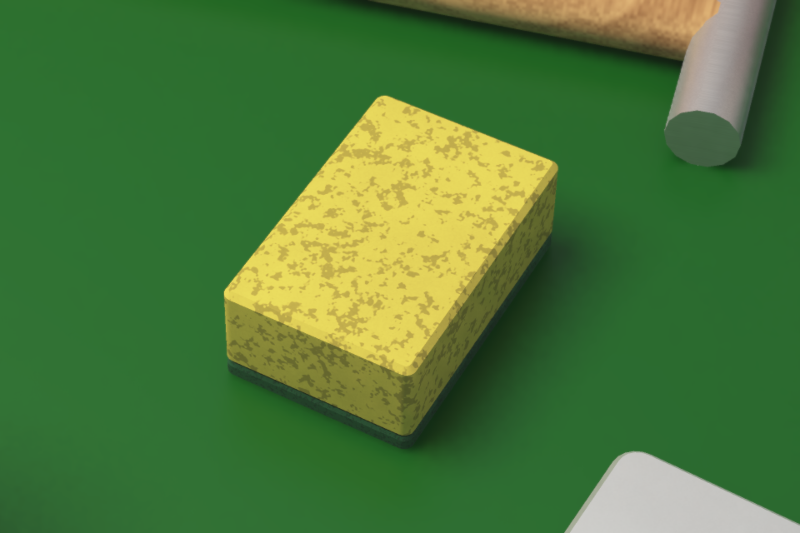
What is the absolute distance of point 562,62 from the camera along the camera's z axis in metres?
0.925

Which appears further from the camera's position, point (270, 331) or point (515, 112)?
point (515, 112)

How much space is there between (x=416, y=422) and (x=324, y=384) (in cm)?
3.1

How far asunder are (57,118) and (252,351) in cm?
14.3

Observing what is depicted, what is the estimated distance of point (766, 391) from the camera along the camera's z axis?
82.3 centimetres

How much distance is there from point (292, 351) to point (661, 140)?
0.178m

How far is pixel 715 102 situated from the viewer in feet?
2.868

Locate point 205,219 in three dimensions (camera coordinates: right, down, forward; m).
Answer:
(-0.067, -0.016, 0.869)

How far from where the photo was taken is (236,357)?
81.5cm

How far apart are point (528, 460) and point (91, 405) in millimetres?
142

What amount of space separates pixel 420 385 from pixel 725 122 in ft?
0.530

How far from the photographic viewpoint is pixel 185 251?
0.859 meters

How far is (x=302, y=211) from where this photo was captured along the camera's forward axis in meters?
0.818

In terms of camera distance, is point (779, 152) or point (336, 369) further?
point (779, 152)

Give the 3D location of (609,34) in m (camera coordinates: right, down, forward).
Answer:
(0.076, -0.084, 0.915)

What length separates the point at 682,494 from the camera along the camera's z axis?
780 millimetres

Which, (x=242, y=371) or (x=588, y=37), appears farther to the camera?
(x=588, y=37)

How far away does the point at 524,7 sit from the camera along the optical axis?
36.12 inches

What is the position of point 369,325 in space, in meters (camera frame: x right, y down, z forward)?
(-0.009, 0.018, 0.786)

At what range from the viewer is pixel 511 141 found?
35.32 inches

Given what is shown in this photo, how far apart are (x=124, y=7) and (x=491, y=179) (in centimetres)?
18.5
